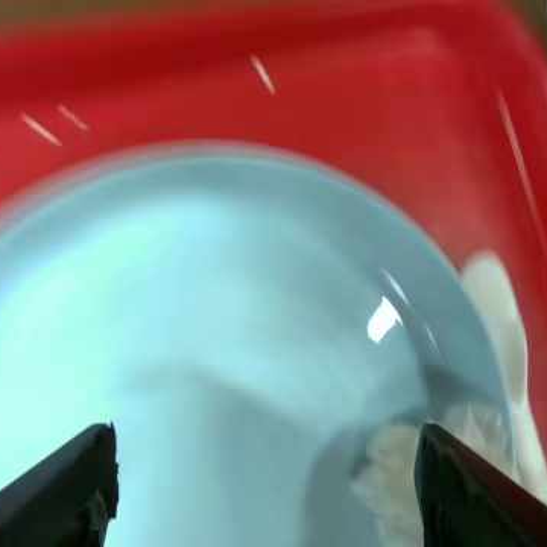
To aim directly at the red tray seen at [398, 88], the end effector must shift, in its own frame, up.
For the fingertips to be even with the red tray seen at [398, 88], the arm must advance 14 centimeters.
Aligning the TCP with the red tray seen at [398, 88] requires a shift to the right.
